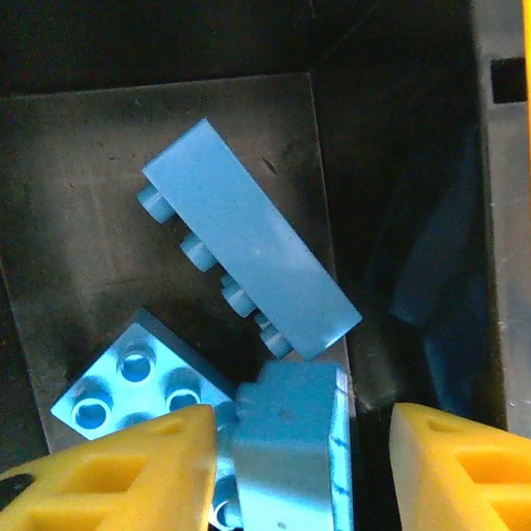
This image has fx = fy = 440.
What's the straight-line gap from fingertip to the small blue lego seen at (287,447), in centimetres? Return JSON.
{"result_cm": 0.7}
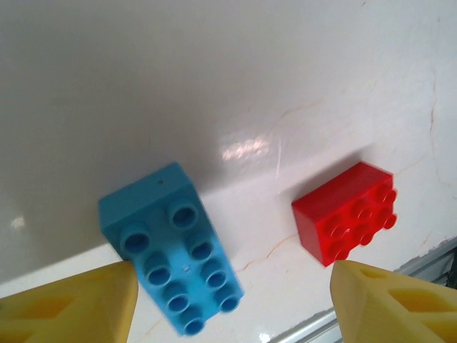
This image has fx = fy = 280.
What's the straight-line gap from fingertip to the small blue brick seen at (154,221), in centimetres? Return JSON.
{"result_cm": 3.2}
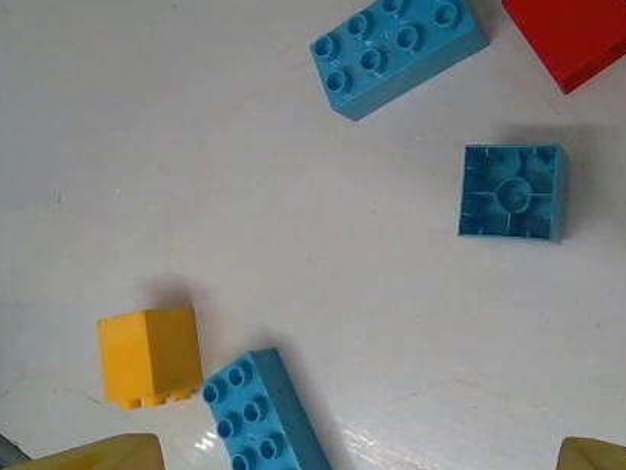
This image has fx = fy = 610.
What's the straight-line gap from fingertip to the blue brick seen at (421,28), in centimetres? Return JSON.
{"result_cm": 17.5}
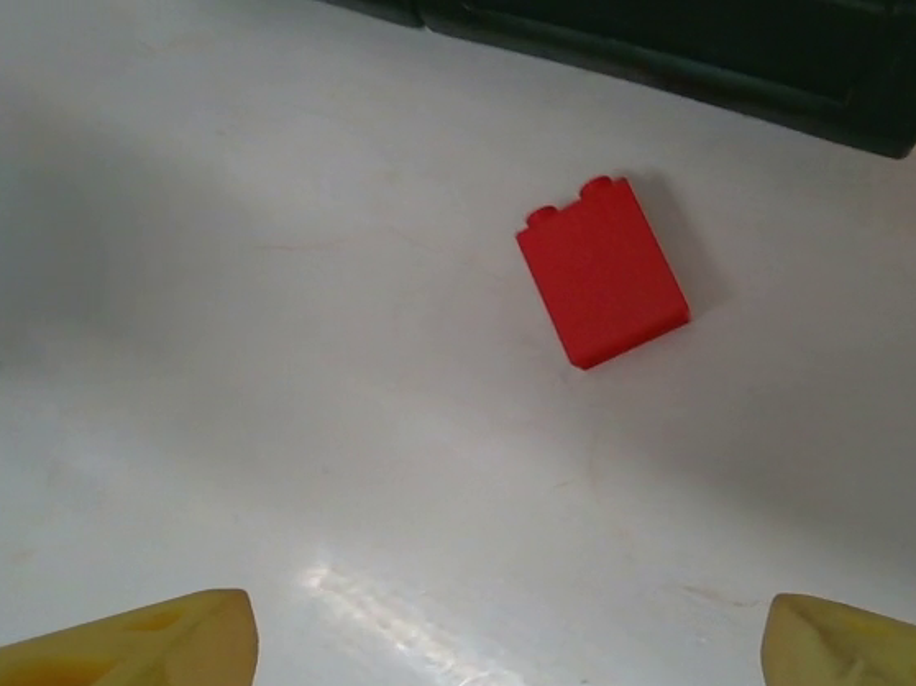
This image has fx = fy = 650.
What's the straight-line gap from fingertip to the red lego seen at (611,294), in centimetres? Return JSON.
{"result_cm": 9.1}
